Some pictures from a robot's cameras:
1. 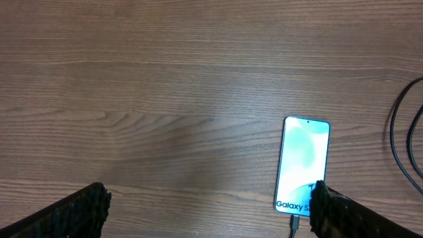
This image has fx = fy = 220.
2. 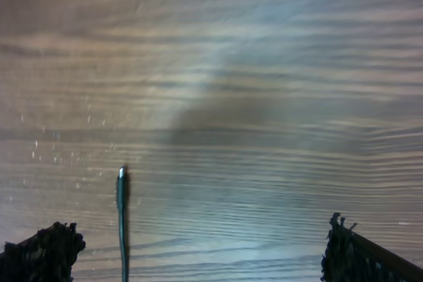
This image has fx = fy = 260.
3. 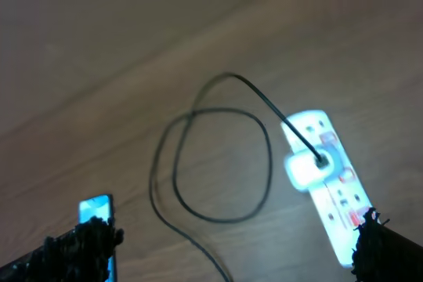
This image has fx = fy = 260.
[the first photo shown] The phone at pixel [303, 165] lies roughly 30.0 centimetres from the fingertips.
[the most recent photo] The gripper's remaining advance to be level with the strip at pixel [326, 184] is 21.2 centimetres.
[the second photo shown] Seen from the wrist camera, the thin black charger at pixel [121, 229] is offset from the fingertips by 6.9 centimetres to the left.
